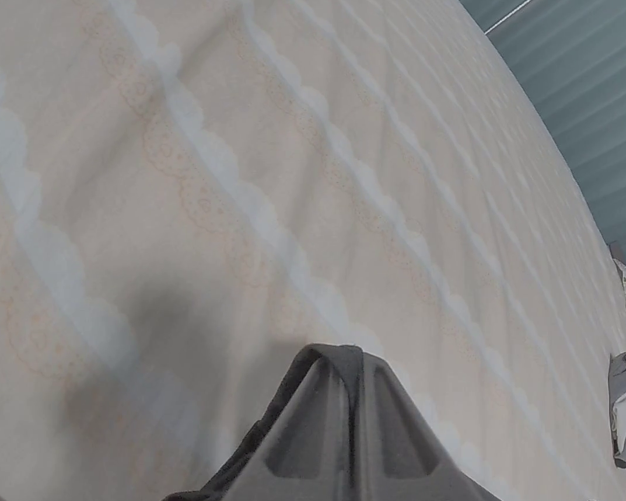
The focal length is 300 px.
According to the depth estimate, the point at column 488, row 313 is 22.0 centimetres from the camera.
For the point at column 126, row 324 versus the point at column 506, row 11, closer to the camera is the point at column 126, row 324.
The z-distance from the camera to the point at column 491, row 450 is 17.8 centimetres.
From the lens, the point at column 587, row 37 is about 76.2 centimetres away.
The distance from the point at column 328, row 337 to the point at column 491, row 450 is 16.3 centimetres.
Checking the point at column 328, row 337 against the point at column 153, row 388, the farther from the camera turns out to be the point at column 328, row 337.
